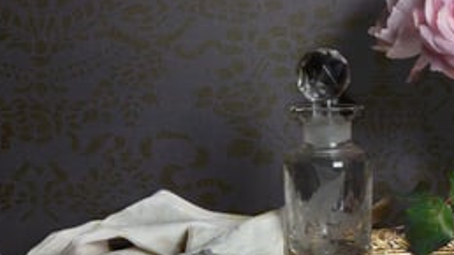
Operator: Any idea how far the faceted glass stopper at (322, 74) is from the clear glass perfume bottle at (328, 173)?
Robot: 7.3 centimetres
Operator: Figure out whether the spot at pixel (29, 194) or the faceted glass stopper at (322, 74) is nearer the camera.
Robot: The faceted glass stopper at (322, 74)
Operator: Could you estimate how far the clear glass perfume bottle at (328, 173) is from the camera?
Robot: 99.7 centimetres
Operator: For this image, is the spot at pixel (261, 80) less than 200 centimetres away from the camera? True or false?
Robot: True
